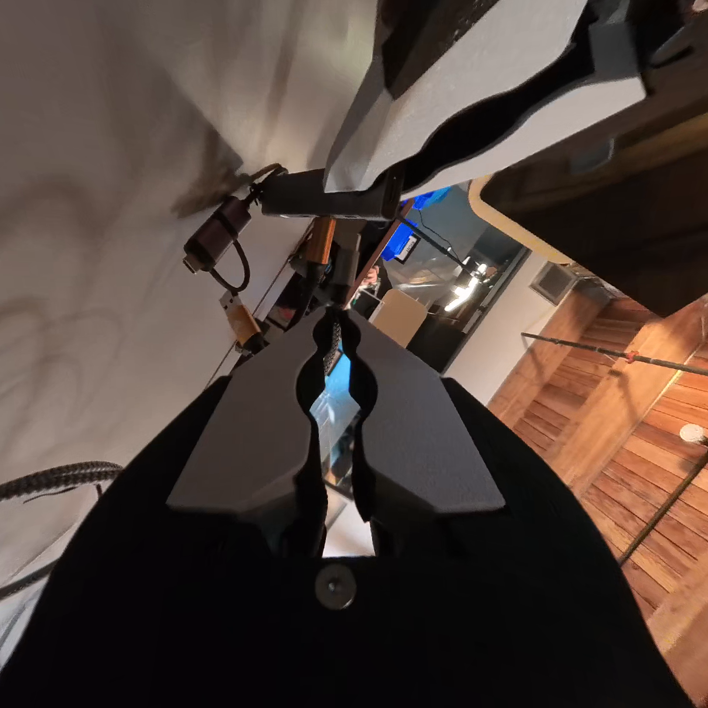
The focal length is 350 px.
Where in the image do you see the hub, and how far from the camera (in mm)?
(319, 198), 157 mm

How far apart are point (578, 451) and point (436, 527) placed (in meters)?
3.52

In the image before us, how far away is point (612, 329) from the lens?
3781 mm

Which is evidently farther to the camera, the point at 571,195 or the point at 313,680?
the point at 571,195

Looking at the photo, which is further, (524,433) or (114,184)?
(524,433)

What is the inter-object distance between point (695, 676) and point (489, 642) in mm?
2917

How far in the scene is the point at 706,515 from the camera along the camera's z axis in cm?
229.4

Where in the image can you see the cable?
(330,354)

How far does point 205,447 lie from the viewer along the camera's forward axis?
0.247ft

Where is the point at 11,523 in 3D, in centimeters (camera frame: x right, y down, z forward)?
(-18.1, 8.9, 17.9)

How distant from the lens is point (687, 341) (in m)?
2.89

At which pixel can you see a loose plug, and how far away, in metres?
(244, 325), 0.169 metres

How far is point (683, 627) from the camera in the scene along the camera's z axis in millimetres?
1833

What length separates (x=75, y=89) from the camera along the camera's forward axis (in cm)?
7.3

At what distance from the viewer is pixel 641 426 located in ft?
9.64

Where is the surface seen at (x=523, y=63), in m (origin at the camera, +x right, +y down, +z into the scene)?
(0.039, -0.068, 0.082)

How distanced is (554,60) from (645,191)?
1.755 ft

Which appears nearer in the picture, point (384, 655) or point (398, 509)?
point (384, 655)

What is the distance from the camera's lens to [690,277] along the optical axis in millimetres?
572

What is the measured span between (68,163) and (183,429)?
7.2 cm
